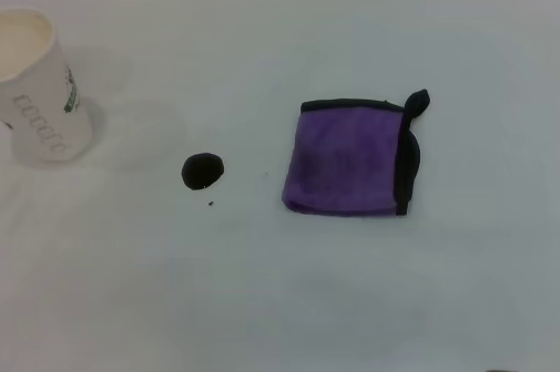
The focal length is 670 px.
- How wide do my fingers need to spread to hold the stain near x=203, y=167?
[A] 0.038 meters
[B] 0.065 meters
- A
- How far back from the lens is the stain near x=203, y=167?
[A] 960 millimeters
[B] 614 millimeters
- B
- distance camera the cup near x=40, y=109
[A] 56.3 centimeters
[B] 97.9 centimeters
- A
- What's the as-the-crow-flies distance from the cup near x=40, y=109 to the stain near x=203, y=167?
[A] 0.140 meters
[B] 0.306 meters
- A
